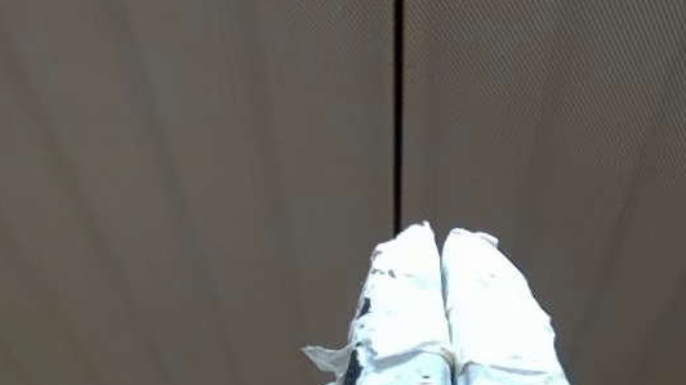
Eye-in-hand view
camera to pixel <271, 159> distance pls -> 35.6 centimetres
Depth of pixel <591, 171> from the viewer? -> 35.4 centimetres
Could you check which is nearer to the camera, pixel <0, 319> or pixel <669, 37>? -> pixel <669, 37>
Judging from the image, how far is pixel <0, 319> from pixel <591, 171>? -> 32.8 centimetres
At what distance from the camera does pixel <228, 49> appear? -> 31.1 centimetres
